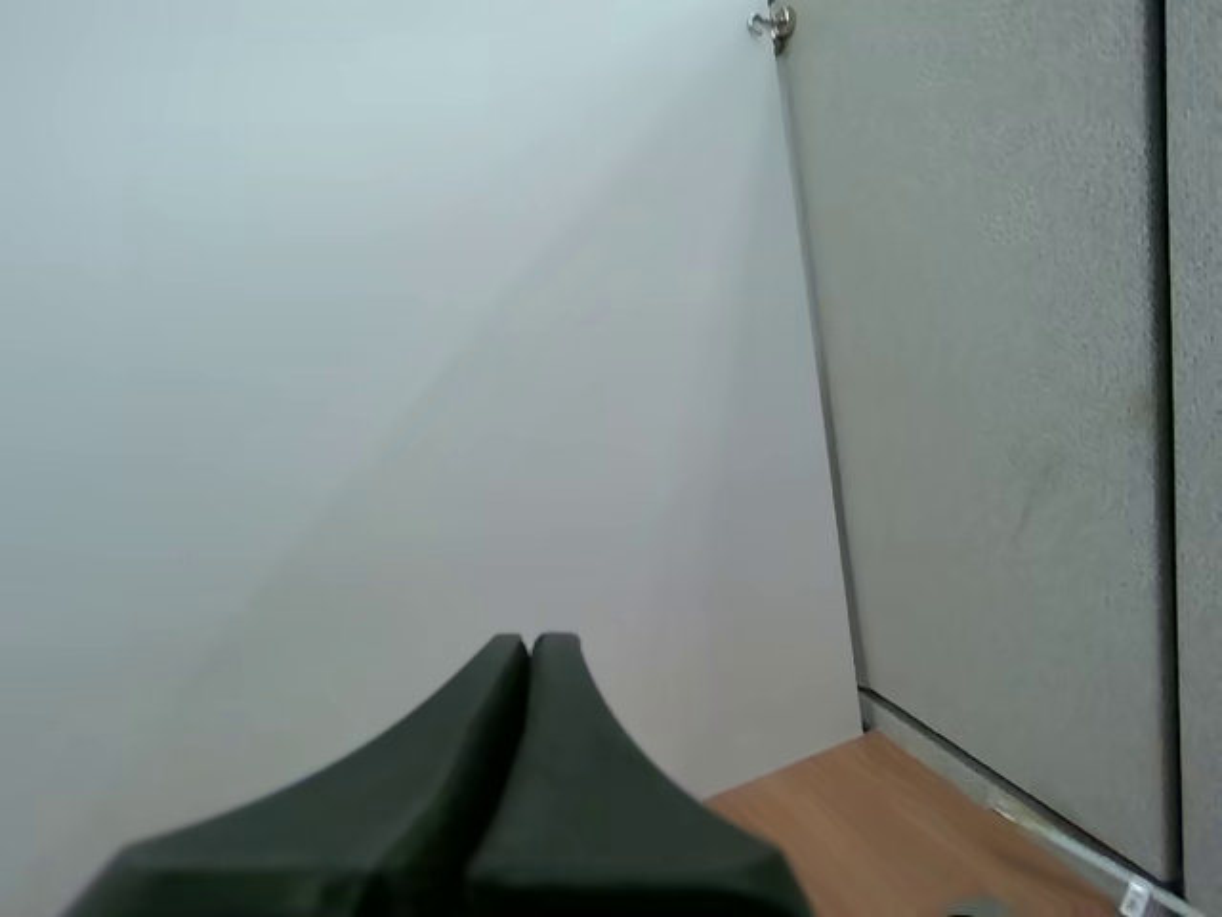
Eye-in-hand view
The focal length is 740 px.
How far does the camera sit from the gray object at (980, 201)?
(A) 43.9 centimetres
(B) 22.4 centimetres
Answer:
A
